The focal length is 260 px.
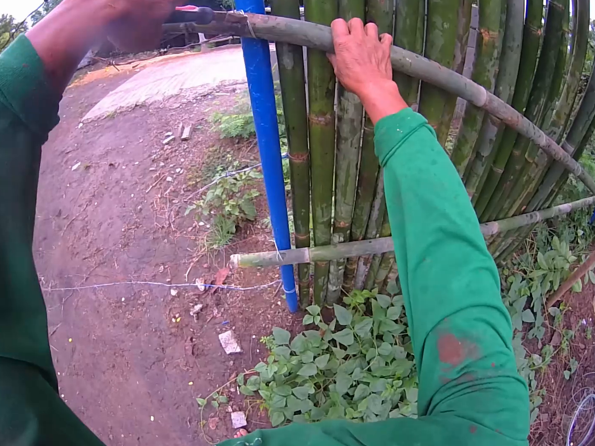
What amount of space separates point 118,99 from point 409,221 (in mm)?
4456

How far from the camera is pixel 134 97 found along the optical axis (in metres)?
3.066

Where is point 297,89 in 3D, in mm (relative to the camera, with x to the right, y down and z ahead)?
(2, -236, 425)

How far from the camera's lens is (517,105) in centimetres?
45.6

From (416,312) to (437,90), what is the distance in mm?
425

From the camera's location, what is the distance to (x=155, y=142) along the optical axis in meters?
2.262

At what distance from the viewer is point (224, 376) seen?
3.724 ft

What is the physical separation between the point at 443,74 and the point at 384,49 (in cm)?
12.8

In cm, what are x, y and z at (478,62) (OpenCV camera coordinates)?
(38.1, -32.0, 36.5)

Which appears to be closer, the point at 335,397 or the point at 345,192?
the point at 345,192

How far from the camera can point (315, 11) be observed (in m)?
0.305

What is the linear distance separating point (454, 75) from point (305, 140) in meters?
0.334

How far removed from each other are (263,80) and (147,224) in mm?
1645

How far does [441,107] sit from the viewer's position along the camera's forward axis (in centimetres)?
44.7

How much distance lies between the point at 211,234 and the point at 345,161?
1.232 meters

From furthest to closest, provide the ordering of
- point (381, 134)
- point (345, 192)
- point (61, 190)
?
point (61, 190) > point (345, 192) > point (381, 134)

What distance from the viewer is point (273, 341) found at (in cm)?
110.2

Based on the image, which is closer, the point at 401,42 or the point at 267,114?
the point at 401,42

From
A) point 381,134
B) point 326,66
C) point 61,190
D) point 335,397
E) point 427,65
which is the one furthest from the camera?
point 61,190

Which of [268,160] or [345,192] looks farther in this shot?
[345,192]

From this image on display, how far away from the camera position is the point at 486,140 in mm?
544

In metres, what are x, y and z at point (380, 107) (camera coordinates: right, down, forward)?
(0.106, -0.144, 0.297)

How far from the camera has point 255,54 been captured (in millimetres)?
366
